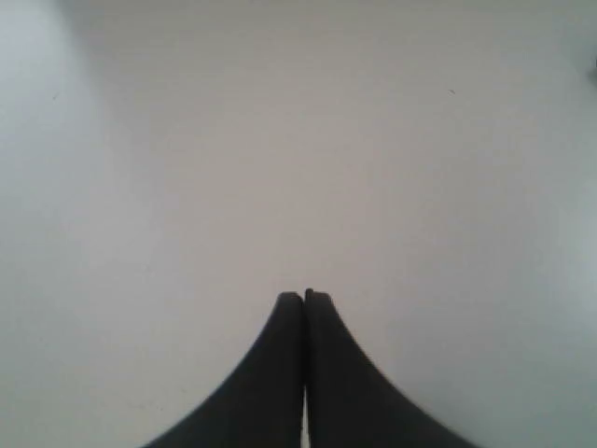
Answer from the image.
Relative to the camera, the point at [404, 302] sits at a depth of 240 mm.
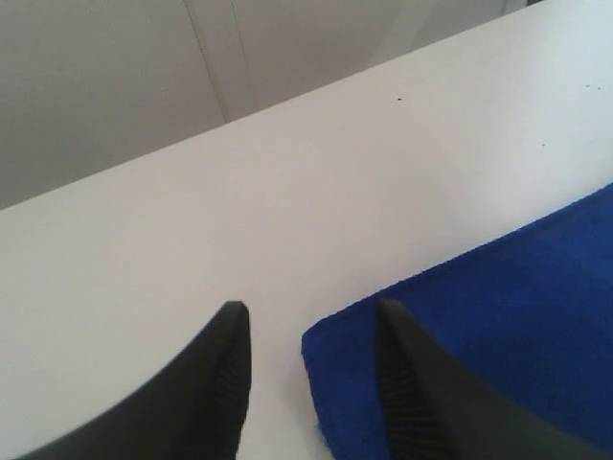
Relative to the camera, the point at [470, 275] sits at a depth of 234 mm.
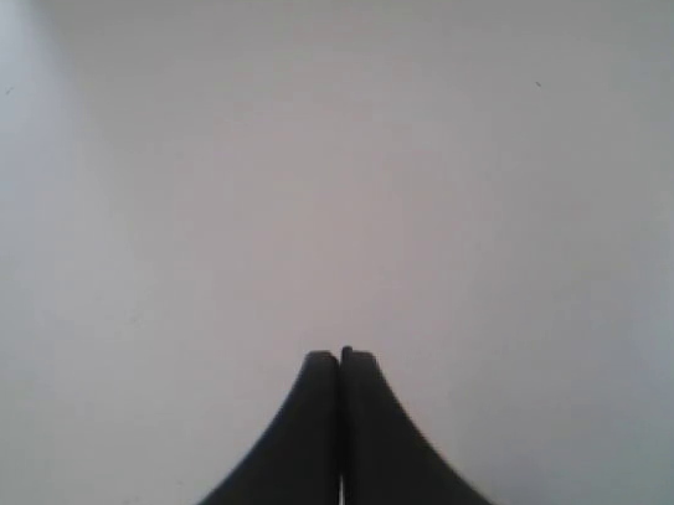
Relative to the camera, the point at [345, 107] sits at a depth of 373 mm.
